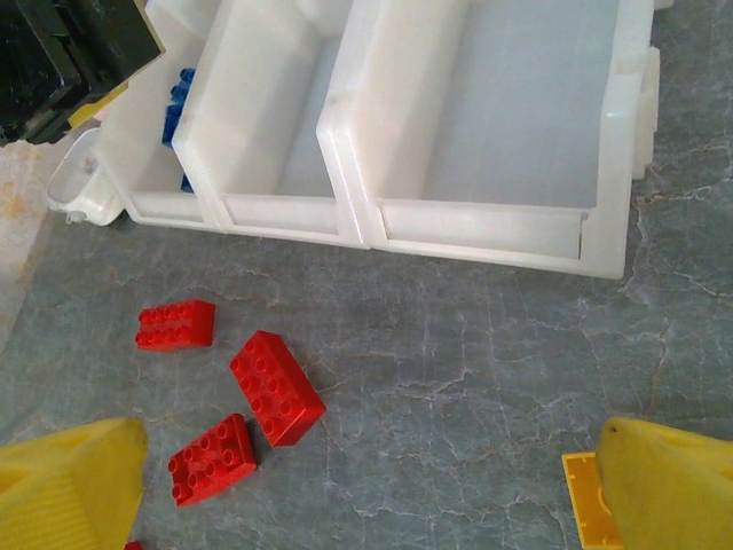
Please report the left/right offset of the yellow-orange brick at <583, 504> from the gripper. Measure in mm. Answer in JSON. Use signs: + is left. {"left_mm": -77}
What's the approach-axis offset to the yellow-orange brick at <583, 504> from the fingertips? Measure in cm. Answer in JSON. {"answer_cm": 4.0}
